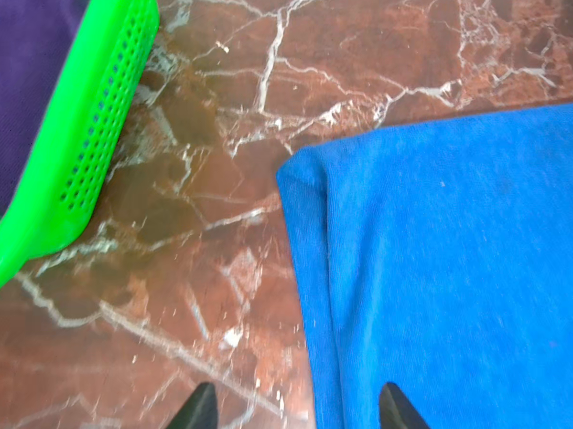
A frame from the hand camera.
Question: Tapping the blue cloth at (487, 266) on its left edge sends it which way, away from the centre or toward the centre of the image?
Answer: Away from the centre

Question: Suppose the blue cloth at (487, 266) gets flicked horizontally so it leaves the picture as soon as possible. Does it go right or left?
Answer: Right

